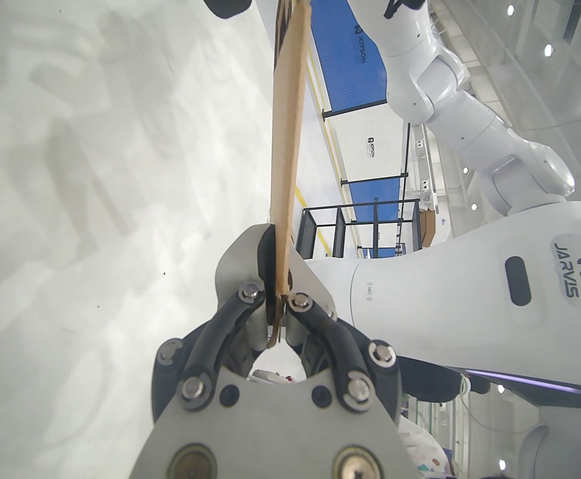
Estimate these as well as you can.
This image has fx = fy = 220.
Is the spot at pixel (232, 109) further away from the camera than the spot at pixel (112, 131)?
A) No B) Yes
B
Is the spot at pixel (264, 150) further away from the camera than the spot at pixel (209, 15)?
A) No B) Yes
B
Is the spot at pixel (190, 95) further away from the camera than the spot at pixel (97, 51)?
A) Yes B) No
A
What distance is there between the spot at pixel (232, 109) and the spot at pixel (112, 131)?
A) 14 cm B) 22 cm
B
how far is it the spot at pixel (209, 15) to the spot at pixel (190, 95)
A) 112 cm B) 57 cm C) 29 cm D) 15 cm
D
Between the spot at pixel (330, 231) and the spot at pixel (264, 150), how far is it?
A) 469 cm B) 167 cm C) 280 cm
C
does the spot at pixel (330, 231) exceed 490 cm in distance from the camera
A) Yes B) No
B
